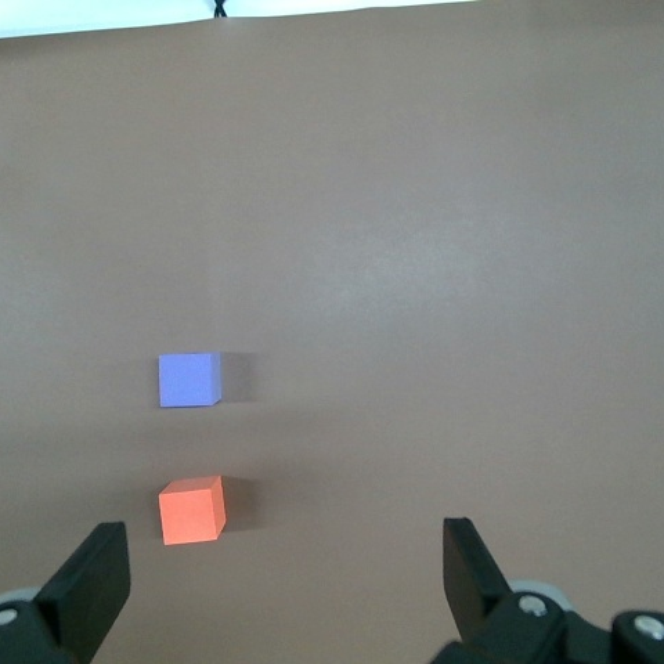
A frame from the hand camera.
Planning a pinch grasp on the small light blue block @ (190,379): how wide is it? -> 6.9 cm
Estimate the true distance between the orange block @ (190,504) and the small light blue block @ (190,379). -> 14.5 cm
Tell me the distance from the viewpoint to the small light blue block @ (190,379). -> 61.3 cm
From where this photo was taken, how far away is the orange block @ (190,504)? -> 61.8 cm
